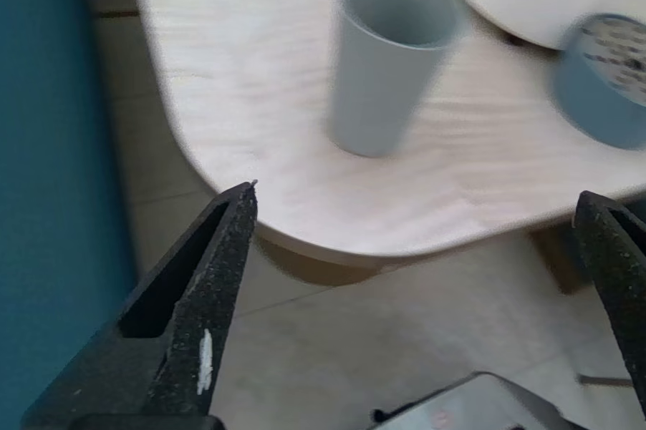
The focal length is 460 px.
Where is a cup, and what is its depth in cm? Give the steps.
Position in the image: (400, 17)
Endpoints: (337, 56), (440, 65)
Apparent size = sqrt((440 - 337)^2 + (65 - 56)^2) = 103 px
Physical size ≈ 6.3 cm
Depth = focal length * physical size / apparent size = 460 * 6.3 / 103 = 28.1 cm
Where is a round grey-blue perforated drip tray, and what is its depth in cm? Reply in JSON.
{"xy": [627, 81], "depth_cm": 39.8}
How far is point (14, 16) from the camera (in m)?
0.68
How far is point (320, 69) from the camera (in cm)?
39.0
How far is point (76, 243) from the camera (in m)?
0.54
